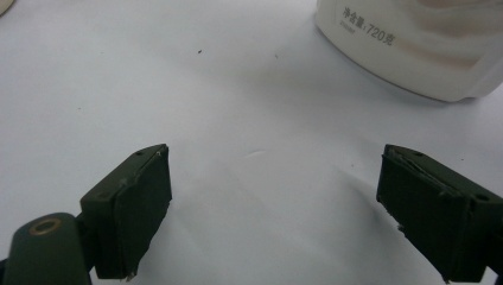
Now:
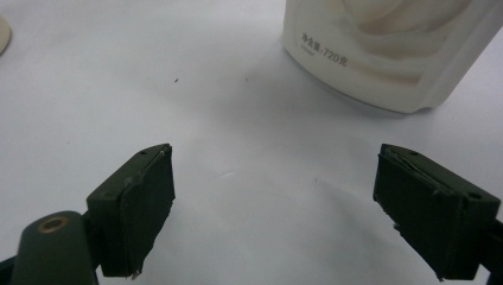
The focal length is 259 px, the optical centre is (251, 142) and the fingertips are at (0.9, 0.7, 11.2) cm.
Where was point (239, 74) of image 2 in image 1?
[268, 50]
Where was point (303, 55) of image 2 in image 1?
[340, 33]
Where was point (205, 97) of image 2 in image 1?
[231, 72]
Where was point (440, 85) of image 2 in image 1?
[496, 71]
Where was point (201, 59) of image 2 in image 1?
[226, 32]
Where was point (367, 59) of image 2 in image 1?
[418, 37]
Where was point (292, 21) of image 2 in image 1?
out of view
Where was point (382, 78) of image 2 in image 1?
[432, 60]
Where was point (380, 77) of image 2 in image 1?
[429, 59]
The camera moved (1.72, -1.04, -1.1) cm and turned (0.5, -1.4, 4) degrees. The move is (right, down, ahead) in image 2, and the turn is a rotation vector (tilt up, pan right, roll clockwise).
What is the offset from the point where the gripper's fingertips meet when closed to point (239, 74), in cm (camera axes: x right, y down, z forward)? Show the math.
Same point in image 1: (268, 50)
Lens distortion: small
Corrected for the turn = (268, 50) rotated by (-0.5, 1.4, -4) degrees = (268, 51)
Shift in x = 268 - 239 = 29 px
Pixels from centre = 268 - 251 = 17 px
Depth = (focal length × move right - pixels from centre × move ahead) / shift = (259 × 1.72 - 17 × (-1.1)) / 29 = (445.48 - (-18.7)) / 29 = 464.18 / 29 = 16.0 cm
Right of the camera = (x - centre x) × depth / focal length = (239 - 251) × 16.0 / 259 = -0.7 cm
Down from the camera = (y - centre y) × depth / focal length = (74 - 142) × 16.0 / 259 = -4.2 cm
From the fingertips = (right, down, depth) - fingertips = (-0.7, -4.2, 16.0) - (0.9, 0.7, 11.2) = (-1.6, -4.9, 4.8) cm
Between the fingers? no
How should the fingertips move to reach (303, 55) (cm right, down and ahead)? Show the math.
Same point in image 1: (340, 33)
Lens distortion: small
Corrected for the turn = (340, 33) rotated by (-0.5, 1.4, -4) degrees = (339, 29)
Shift in x = 339 - 303 = 36 px
Pixels from centre = 339 - 251 = 88 px
Depth = (focal length × move right - pixels from centre × move ahead) / shift = (259 × 1.72 - 88 × (-1.1)) / 36 = (445.48 - (-96.8)) / 36 = 542.28 / 36 = 15.1 cm
Right of the camera = (x - centre x) × depth / focal length = (303 - 251) × 15.1 / 259 = 3.0 cm
Down from the camera = (y - centre y) × depth / focal length = (55 - 142) × 15.1 / 259 = -5.1 cm
From the fingertips = (right, down, depth) - fingertips = (3.0, -5.1, 15.1) - (0.9, 0.7, 11.2) = (2.1, -5.8, 3.9) cm
Between the fingers? no
